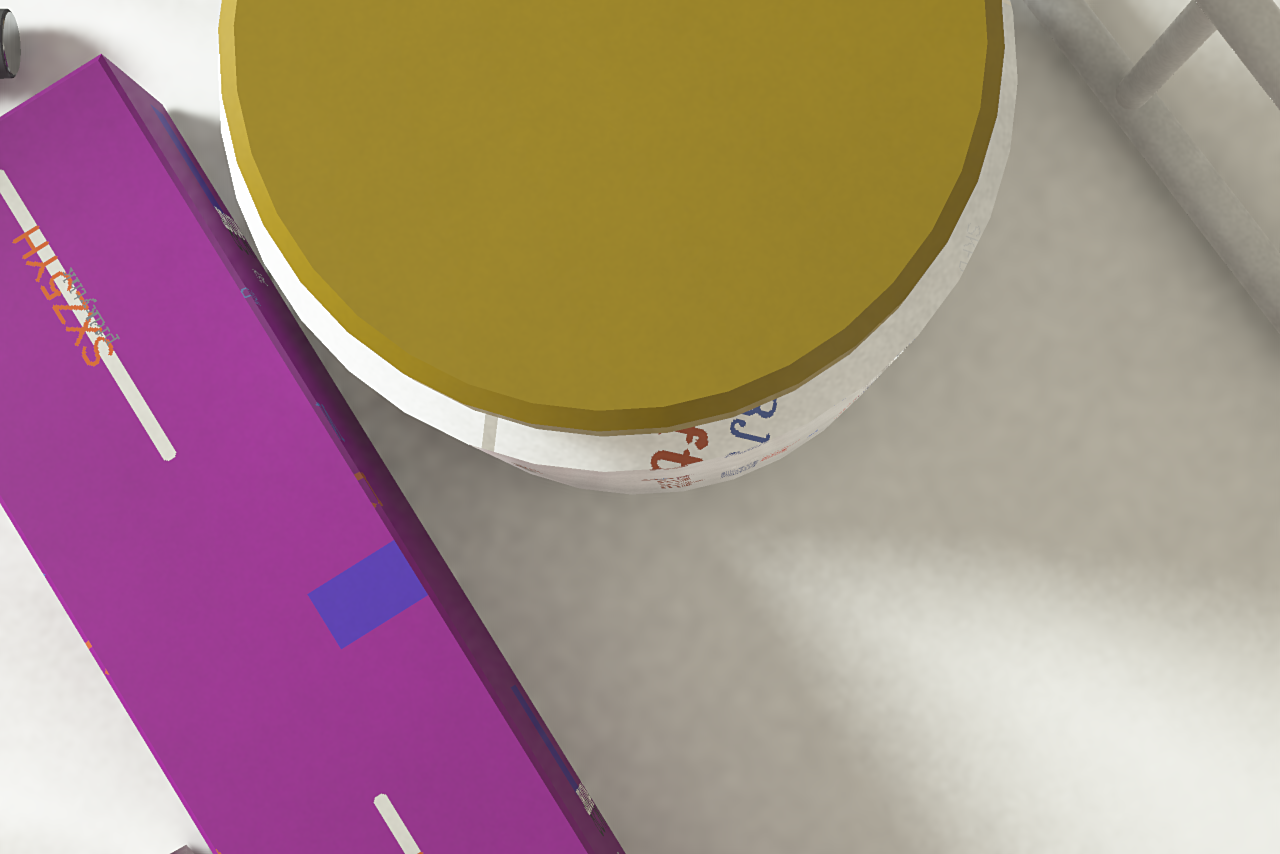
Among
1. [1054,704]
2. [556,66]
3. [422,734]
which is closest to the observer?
[556,66]

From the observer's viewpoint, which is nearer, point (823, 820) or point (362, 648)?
point (362, 648)

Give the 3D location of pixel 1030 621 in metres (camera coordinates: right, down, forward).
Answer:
(0.059, 0.029, 0.377)

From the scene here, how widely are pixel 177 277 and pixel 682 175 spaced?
0.110 metres

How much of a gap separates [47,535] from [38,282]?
1.36 inches

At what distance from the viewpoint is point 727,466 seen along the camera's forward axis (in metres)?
0.311

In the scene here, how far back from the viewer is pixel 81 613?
1.117 feet

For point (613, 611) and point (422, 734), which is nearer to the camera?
point (422, 734)

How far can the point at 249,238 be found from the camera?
1.258ft

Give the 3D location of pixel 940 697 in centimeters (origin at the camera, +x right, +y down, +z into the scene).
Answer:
(4.5, 4.1, 37.7)

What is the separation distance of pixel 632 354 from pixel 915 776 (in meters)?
0.142

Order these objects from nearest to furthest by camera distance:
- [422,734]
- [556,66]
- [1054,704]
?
[556,66] < [422,734] < [1054,704]

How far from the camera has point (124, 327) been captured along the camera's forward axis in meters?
0.342

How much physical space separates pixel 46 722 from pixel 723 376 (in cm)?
16.7

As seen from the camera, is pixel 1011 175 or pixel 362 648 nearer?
pixel 362 648

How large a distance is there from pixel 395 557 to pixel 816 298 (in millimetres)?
104

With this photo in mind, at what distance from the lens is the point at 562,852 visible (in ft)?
1.106

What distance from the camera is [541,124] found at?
256 millimetres

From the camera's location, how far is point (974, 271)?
38.0cm

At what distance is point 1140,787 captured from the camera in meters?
0.376

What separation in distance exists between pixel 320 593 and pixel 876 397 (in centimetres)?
9.2

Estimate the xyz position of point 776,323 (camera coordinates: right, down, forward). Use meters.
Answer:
(0.014, -0.010, 0.255)

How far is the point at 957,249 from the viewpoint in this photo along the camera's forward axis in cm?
27.3
